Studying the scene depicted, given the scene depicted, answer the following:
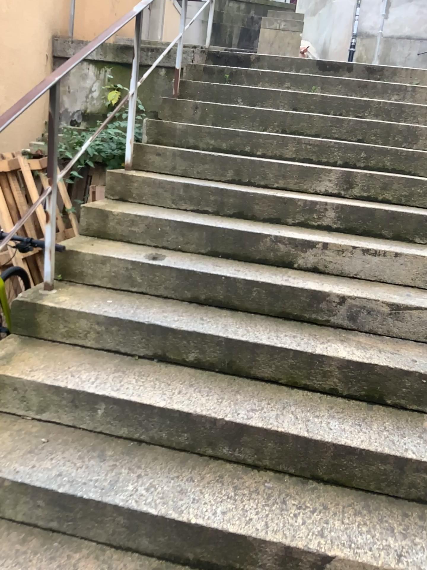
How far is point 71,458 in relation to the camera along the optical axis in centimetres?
162

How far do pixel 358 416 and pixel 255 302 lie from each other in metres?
0.67

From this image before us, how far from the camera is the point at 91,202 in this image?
2.66 meters

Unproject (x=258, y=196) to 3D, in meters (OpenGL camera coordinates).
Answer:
(0.26, 0.48, -2.76)

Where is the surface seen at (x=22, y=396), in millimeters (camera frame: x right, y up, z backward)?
(-719, -443, -1803)

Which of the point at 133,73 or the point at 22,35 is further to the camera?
the point at 22,35

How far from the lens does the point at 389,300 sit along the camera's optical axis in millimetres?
2135

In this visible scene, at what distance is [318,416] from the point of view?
1.73m

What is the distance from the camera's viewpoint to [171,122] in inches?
133

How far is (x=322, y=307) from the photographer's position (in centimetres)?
215

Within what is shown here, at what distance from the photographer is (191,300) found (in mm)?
2254

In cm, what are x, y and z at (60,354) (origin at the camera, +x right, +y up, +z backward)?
(-63, -31, -198)

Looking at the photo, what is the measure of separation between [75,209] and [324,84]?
241 centimetres

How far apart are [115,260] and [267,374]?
0.90m

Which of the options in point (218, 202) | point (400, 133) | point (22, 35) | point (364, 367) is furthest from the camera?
point (22, 35)

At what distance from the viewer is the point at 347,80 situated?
3955 millimetres

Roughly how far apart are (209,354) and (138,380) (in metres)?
0.31

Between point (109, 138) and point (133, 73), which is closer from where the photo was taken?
point (133, 73)

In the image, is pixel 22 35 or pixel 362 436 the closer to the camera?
pixel 362 436

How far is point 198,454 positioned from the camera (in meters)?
1.72

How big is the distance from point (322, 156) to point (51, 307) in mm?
2021

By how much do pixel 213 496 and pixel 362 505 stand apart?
1.60 ft

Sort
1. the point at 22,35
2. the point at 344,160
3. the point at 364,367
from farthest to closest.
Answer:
1. the point at 22,35
2. the point at 344,160
3. the point at 364,367
